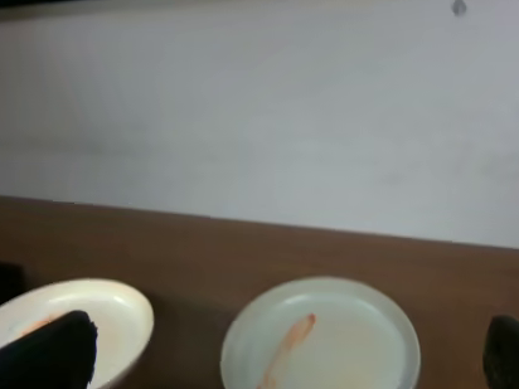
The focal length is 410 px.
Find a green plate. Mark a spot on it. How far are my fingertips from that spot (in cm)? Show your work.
Where the fingertips would meet: pixel (286, 333), depth ≈ 9.5 cm
Green plate: pixel (320, 344), depth ≈ 42.4 cm
Ahead = object depth − fingertip depth = 42.4 − 9.5 = 32.9 cm
Right of the fingertips ≈ 3.5 cm
Down from the fingertips ≈ 13.2 cm
Straight-line distance = √(ahead² + right² + down²) = √(32.9² + 3.5² + 13.2²) = 35.6 cm
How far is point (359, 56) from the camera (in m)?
0.568
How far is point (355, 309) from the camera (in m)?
0.454
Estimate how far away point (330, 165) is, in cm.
64.3
